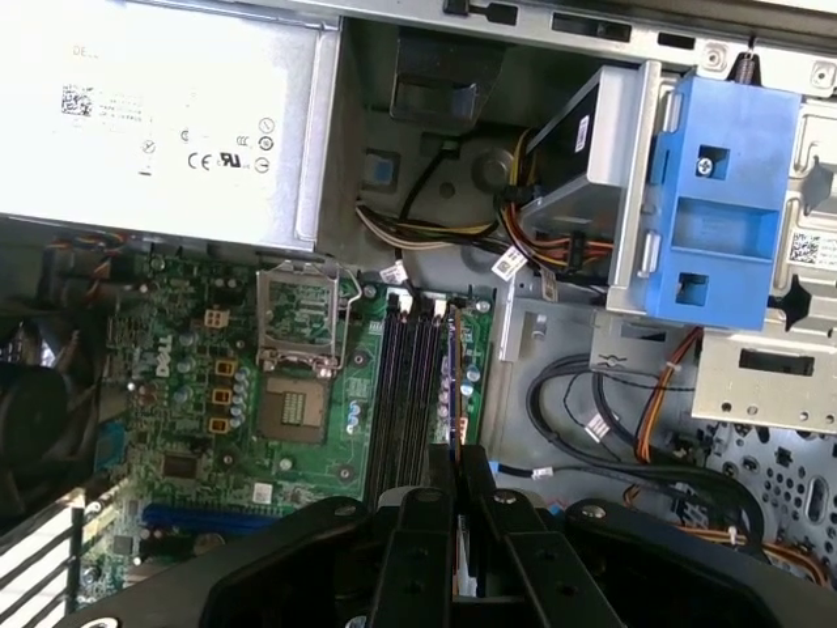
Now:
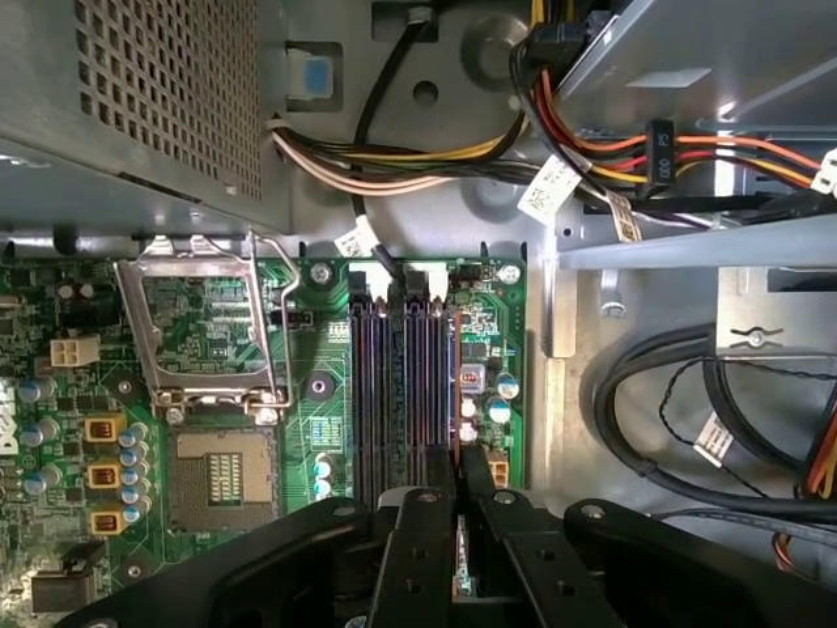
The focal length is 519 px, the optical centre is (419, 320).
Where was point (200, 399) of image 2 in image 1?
[287, 357]
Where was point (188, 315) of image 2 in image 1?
[285, 306]
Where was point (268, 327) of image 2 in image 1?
[336, 319]
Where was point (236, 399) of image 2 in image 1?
[309, 360]
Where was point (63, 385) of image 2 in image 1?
[202, 338]
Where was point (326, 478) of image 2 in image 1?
[356, 415]
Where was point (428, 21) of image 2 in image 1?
[454, 149]
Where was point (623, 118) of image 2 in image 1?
[557, 227]
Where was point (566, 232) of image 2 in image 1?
[521, 285]
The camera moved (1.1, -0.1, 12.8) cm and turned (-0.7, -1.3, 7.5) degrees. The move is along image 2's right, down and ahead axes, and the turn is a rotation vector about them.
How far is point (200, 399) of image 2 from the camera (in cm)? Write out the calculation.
Same point in image 1: (287, 357)
Lens distortion: small
With the camera's turn undone = (287, 357) rotated by (0.7, 1.3, -7.5) degrees = (305, 367)
Disparity in x = 305 - 200 = 105 px
Pixels from centre = 305 - 419 = -114 px
Depth = (focal length × move right - pixels from centre × move ahead) / disparity = (519 × 1.1 - (-114) × 12.8) / 105 = (570.9 - (-1459.2)) / 105 = 2030.1 / 105 = 19.3 cm
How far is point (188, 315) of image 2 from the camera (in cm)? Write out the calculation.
Same point in image 1: (285, 306)
Lens distortion: small
With the camera's turn undone = (285, 306) rotated by (0.7, 1.3, -7.5) degrees = (296, 317)
Disparity in x = 296 - 188 = 108 px
Pixels from centre = 296 - 419 = -123 px
Depth = (focal length × move right - pixels from centre × move ahead) / disparity = (519 × 1.1 - (-123) × 12.8) / 108 = (570.9 - (-1574.4)) / 108 = 2145.3 / 108 = 19.9 cm
